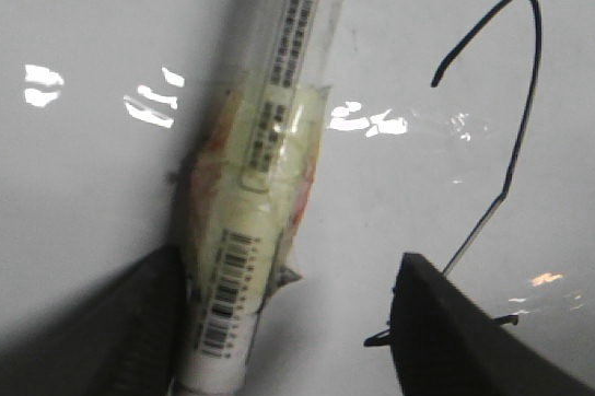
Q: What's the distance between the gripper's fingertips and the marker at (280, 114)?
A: About 39 millimetres.
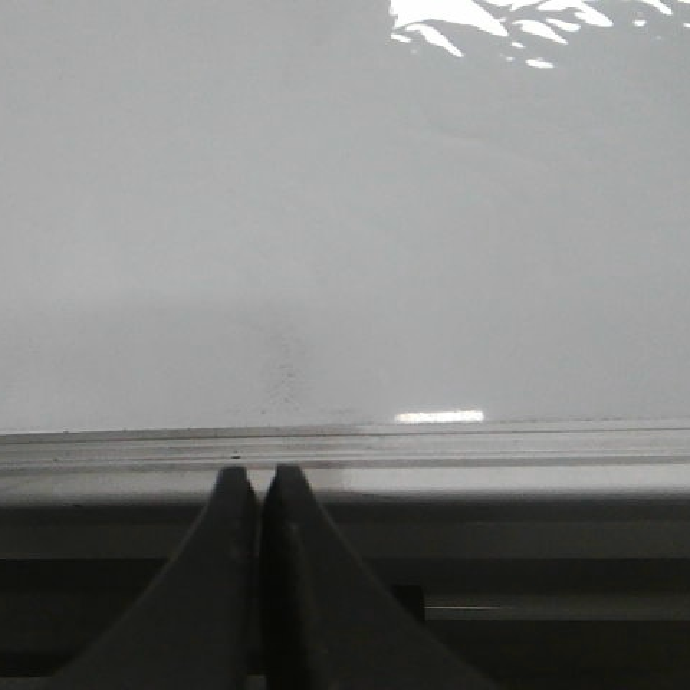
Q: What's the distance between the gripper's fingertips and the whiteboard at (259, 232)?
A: About 107 millimetres.
